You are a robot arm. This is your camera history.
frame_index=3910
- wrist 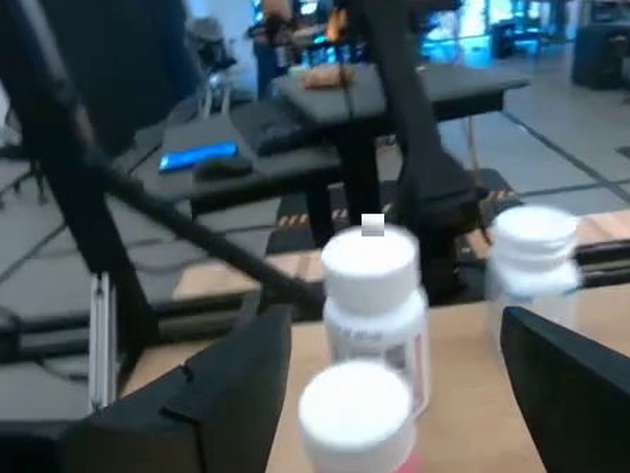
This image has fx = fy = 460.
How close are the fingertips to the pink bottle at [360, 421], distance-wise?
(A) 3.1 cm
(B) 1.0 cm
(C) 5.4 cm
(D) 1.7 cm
(C)
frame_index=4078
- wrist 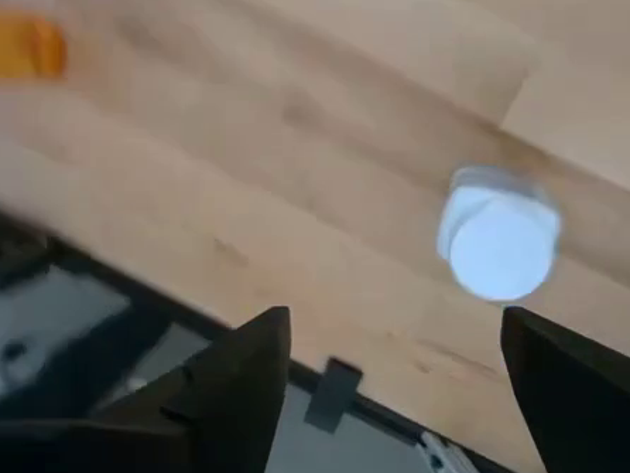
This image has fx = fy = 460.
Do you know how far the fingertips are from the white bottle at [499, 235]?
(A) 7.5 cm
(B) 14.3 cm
(A)
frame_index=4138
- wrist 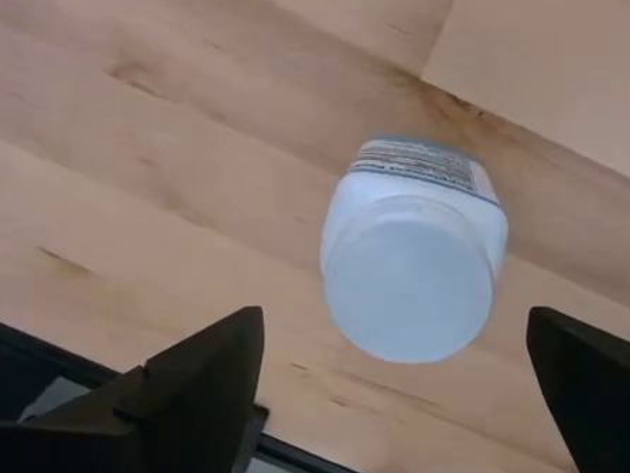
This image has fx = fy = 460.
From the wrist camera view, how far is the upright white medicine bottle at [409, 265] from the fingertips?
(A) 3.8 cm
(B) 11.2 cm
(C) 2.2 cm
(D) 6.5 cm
(C)
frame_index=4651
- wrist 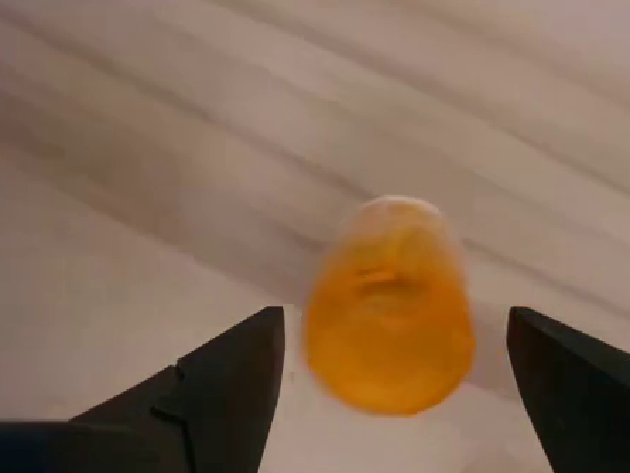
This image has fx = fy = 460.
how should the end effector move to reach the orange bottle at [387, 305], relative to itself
0.4 cm left / 1.0 cm up / 1.0 cm back
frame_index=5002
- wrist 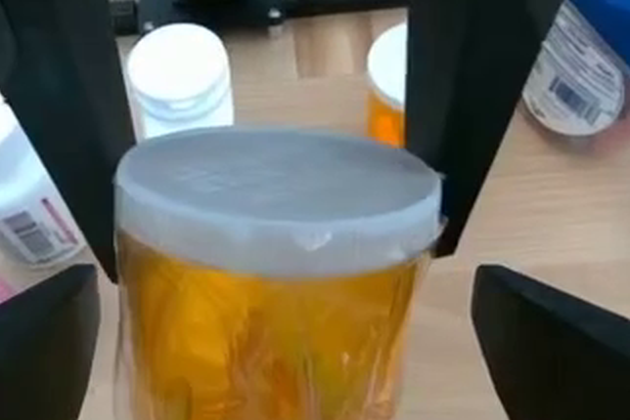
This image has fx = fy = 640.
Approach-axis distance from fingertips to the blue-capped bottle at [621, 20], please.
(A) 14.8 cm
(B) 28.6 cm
(A)
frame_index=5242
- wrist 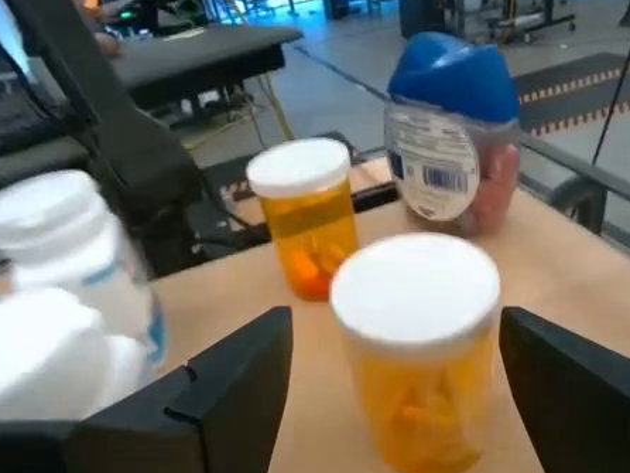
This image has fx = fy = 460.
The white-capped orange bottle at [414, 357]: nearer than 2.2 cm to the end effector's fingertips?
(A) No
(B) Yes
(B)
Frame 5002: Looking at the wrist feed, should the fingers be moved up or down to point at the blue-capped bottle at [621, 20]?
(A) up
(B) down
(A)
